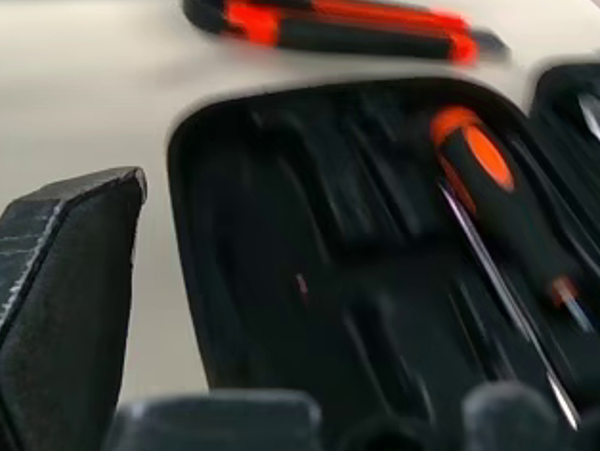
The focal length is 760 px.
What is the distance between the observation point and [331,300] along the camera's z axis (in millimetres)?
241

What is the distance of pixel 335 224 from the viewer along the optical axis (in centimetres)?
25.6

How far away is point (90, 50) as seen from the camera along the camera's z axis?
330 mm

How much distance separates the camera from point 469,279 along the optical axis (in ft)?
0.82

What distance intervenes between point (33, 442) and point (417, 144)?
9.43 inches

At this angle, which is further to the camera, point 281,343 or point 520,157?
point 520,157

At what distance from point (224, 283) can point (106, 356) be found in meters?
0.16

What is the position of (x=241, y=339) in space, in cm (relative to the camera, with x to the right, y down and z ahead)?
(-1.7, 3.3, 22.8)

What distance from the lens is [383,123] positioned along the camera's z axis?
0.29 meters

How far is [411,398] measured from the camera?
0.708 ft

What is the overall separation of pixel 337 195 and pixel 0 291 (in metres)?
0.20

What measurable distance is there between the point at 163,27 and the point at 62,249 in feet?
0.98

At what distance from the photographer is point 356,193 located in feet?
0.88

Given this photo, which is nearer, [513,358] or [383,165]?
[513,358]

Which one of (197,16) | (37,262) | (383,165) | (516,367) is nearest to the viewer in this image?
(37,262)

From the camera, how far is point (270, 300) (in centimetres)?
24.0

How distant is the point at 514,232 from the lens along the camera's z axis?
25.8cm

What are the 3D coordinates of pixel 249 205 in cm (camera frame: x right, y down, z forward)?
(-1.7, -0.7, 26.4)

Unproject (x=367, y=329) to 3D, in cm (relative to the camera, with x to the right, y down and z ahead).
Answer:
(2.1, 3.2, 23.4)

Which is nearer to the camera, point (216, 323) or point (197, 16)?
point (216, 323)

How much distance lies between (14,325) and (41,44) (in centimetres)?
29.2

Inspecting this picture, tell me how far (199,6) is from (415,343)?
0.19 m

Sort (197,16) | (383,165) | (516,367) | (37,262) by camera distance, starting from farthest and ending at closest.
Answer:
(197,16) > (383,165) > (516,367) > (37,262)
